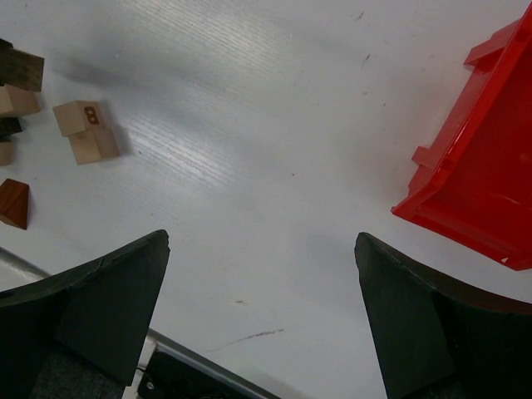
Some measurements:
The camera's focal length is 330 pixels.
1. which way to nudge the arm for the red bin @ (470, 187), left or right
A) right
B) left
A
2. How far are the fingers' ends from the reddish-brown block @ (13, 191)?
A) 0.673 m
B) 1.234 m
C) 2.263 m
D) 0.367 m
D
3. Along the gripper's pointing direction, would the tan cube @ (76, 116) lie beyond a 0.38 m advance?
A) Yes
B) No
B
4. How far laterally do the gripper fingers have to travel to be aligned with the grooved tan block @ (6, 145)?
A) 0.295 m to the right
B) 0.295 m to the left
B
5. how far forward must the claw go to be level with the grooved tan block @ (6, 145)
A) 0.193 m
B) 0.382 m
A
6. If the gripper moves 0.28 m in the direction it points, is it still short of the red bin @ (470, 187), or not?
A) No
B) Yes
A
